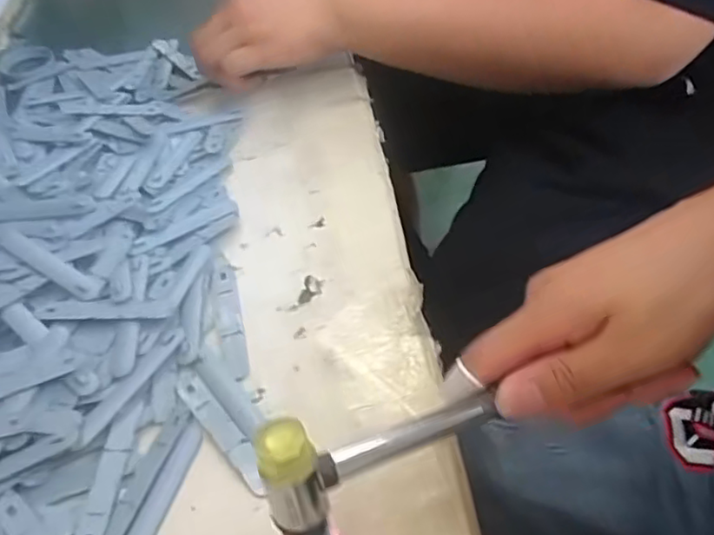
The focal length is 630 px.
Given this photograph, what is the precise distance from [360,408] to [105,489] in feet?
0.497

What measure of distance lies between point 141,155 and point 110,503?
0.984 ft

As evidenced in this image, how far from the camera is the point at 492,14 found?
0.542 metres

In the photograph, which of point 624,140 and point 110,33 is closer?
point 624,140

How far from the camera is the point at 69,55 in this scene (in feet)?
2.297

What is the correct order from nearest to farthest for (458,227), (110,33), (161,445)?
(161,445)
(458,227)
(110,33)

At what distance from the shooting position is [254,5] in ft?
1.769

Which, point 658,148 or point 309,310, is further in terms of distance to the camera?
point 658,148

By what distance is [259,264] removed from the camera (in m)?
0.462

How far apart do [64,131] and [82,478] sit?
0.340 meters

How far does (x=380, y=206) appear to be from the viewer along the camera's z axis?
1.607 ft

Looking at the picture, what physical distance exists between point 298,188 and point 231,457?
229 millimetres

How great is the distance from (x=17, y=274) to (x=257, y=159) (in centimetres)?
20.6

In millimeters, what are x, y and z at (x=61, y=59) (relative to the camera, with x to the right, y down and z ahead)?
(-334, -235, 699)

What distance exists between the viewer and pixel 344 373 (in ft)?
1.296

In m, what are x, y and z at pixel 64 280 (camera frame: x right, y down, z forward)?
(-0.203, 0.008, 0.436)

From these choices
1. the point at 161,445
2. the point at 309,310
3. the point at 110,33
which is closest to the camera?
the point at 161,445

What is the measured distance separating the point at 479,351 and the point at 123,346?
0.235 metres

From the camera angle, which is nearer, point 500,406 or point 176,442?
point 500,406

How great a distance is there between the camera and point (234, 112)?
58.1 cm

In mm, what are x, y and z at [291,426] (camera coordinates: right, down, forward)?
(-28, 67, 267)

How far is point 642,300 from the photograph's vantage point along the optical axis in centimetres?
27.5

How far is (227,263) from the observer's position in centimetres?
46.3
